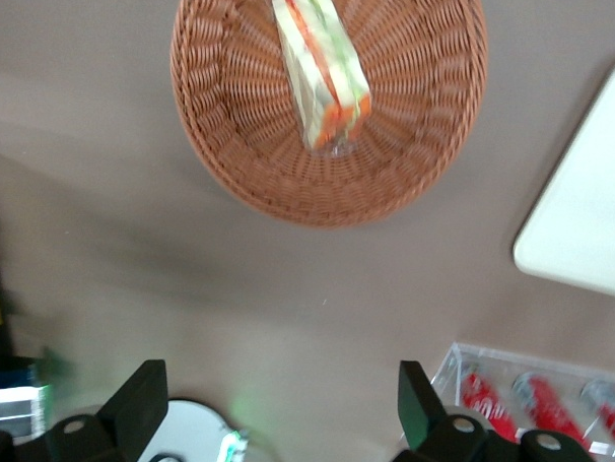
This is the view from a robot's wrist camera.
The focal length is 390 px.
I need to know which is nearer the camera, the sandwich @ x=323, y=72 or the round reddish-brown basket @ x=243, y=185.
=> the sandwich
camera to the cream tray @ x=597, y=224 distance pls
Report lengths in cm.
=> 48.0 cm
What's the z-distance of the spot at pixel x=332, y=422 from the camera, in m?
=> 0.659 m
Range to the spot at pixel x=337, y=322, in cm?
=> 56.4 cm
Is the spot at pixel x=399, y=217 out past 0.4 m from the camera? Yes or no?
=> yes
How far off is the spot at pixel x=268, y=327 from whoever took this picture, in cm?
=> 57.1 cm
